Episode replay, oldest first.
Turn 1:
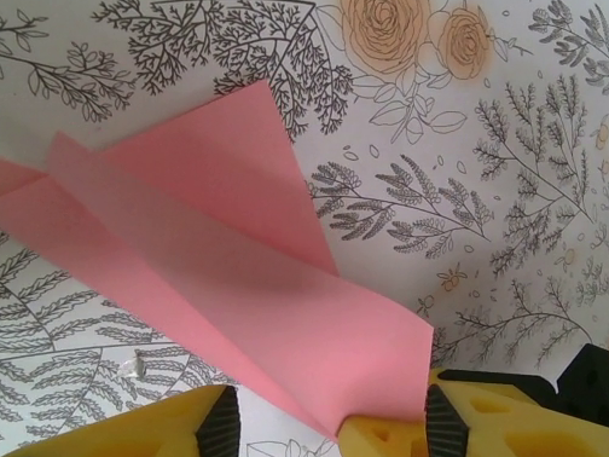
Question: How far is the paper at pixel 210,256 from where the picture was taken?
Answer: Depth: 0.140 metres.

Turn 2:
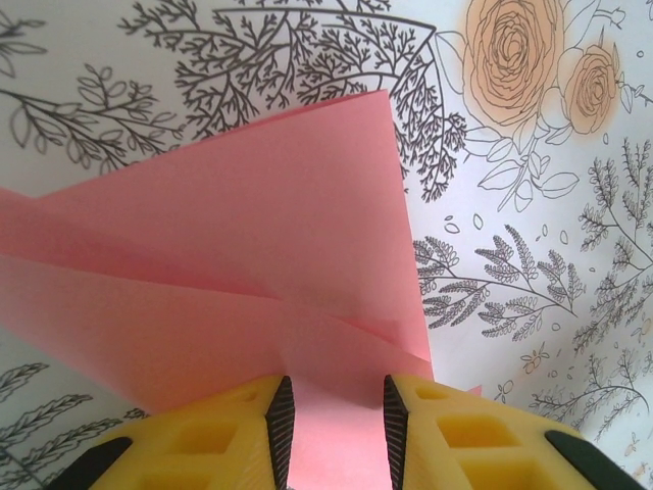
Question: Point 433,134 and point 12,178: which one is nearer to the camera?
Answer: That's point 12,178.

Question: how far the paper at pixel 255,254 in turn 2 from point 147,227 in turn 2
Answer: My estimate is 0.020 metres.

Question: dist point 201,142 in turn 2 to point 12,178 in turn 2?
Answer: roughly 0.029 metres

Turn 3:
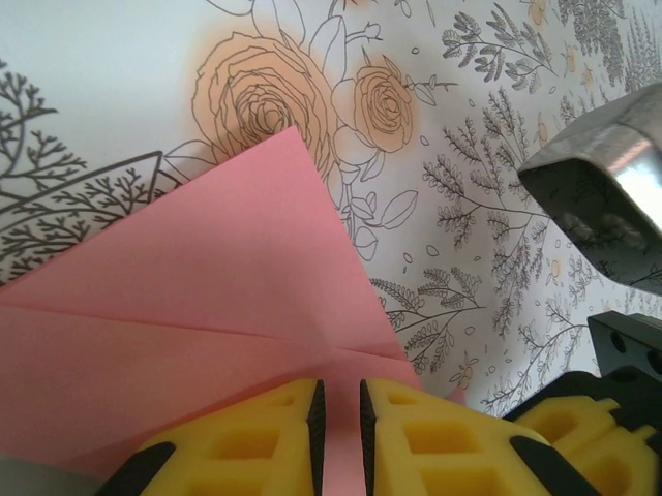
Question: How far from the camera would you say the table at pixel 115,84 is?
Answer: The camera is 0.073 metres from the table at pixel 115,84.

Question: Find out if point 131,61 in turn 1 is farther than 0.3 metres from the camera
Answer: no

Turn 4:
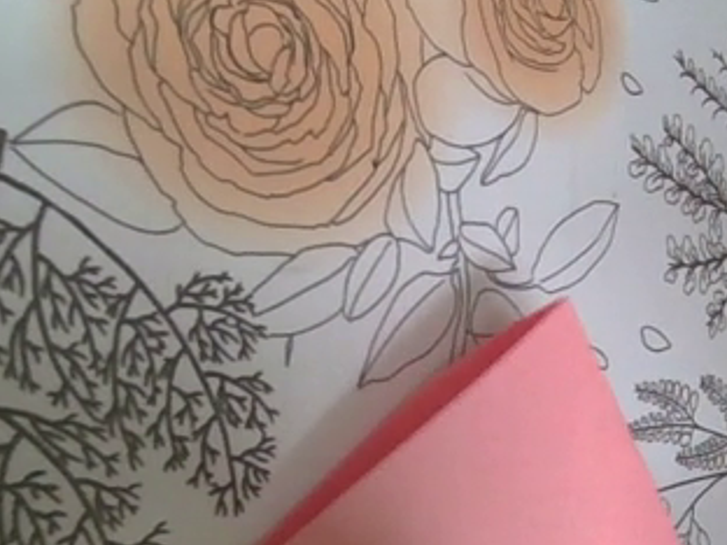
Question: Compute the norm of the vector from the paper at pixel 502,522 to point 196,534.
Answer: I'd say 0.038 metres.

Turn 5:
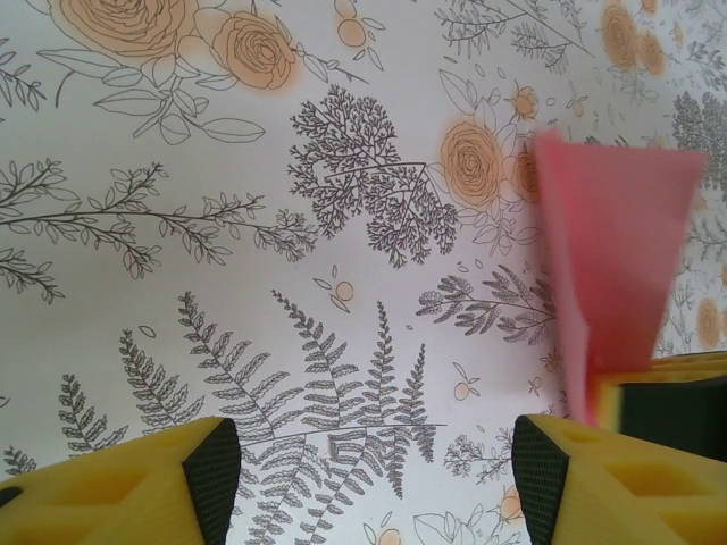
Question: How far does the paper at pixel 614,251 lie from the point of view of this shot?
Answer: Maybe 0.230 metres.

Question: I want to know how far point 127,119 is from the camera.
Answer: 0.131 metres or so.

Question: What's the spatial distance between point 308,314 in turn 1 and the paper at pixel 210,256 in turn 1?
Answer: approx 0.034 metres

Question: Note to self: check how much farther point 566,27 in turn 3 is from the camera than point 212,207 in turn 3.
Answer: Around 0.152 metres, I think.

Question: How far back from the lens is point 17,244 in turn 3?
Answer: 0.063 metres, roughly.

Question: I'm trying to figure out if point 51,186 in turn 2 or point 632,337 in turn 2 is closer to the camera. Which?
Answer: I'd say point 51,186 in turn 2.

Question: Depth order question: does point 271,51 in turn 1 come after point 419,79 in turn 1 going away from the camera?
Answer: no

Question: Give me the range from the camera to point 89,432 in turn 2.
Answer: Approximately 0.074 metres.

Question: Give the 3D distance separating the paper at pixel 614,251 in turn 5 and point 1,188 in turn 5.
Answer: Roughly 0.252 metres.

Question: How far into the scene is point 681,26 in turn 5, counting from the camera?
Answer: Maybe 0.335 metres.

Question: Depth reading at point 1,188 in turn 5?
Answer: Point 1,188 in turn 5 sits about 0.114 metres away.

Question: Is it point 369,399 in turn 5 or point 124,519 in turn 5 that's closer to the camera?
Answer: Point 124,519 in turn 5 is nearer the lens.

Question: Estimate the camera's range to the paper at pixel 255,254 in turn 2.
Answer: Its depth is about 0.078 metres.

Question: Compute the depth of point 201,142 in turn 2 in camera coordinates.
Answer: Around 0.071 metres.

